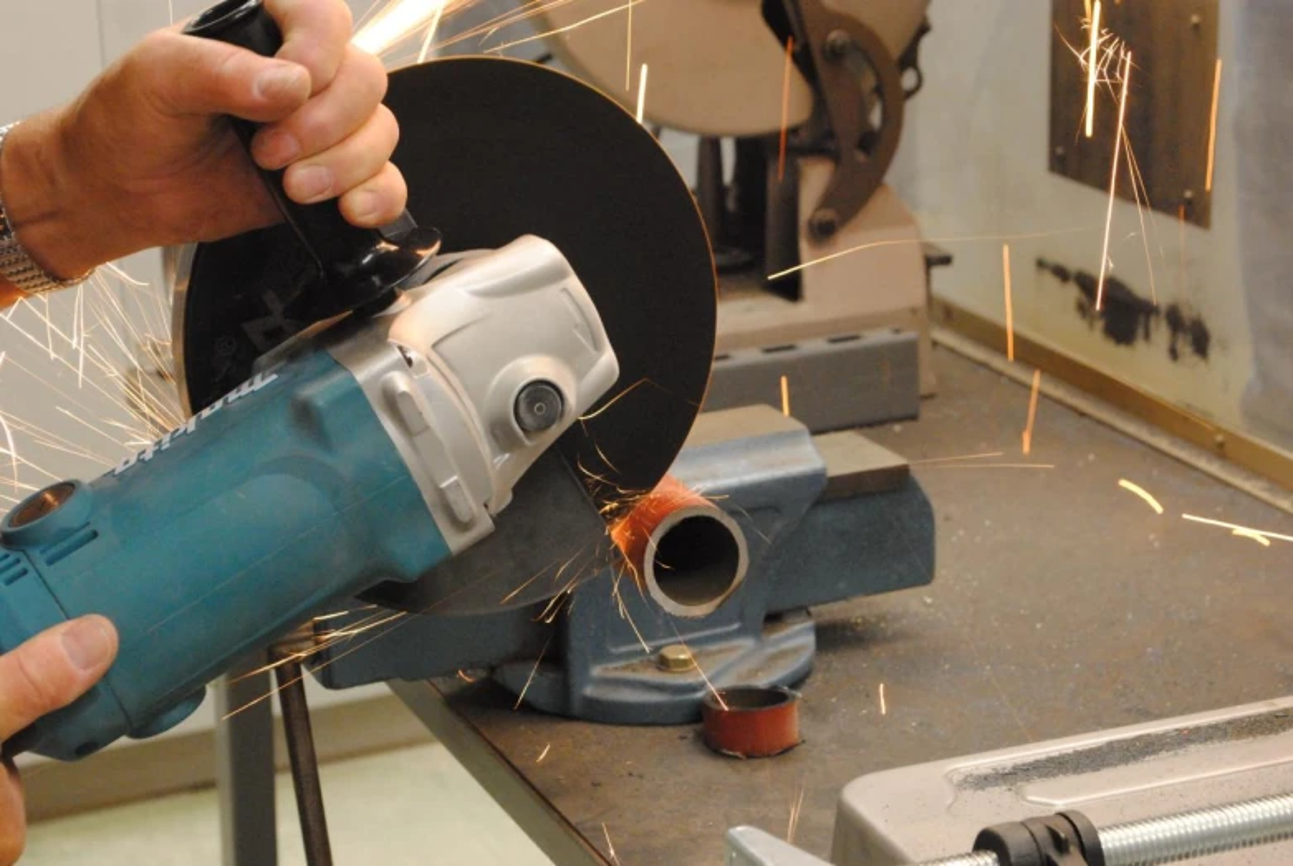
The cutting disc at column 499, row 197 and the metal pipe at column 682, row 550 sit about 22.4cm from each other.
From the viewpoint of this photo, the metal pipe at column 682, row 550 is 120.1cm away.
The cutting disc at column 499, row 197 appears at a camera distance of 106.4cm.
